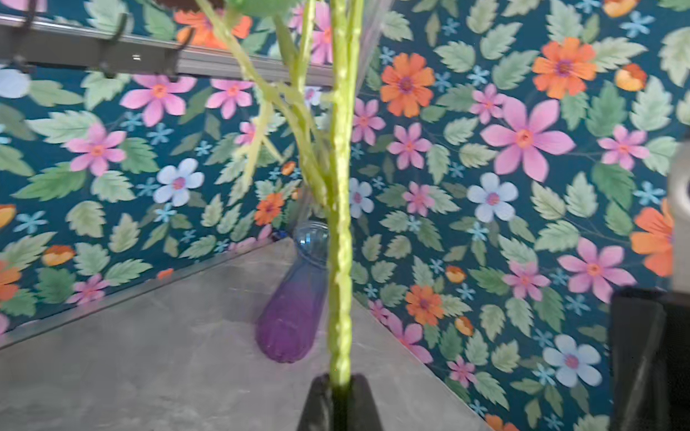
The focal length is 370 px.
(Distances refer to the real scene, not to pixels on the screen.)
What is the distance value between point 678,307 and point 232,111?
60.9cm

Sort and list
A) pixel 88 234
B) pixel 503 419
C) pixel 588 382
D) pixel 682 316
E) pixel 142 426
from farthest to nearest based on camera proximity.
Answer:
pixel 503 419 > pixel 588 382 > pixel 88 234 > pixel 142 426 > pixel 682 316

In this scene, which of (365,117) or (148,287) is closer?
(148,287)

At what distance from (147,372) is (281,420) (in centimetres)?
21.1

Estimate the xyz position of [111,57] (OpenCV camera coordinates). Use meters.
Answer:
(-0.267, -0.171, 0.414)

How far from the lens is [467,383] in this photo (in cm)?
83.0

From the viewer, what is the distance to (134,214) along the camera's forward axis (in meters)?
0.598

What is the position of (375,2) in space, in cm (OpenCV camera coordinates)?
(6.1, -40.7, 72.3)

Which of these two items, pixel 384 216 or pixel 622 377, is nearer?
pixel 622 377

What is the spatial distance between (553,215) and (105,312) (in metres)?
0.767

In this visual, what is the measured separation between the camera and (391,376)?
2.486ft

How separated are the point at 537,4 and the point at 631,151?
0.266 m

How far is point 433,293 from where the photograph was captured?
83.7cm

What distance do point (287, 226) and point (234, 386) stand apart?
1.412 ft

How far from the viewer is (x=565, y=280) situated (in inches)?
26.19

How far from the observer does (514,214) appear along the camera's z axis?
693 millimetres

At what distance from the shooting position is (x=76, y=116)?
1.485ft

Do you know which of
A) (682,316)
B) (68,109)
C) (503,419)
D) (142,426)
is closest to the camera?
(682,316)

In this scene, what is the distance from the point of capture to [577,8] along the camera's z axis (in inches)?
21.97

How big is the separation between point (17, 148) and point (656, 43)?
2.774 feet

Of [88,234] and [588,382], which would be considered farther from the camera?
[588,382]

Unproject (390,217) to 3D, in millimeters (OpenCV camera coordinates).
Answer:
(103, 3, 863)

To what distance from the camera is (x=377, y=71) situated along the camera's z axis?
31.25 inches
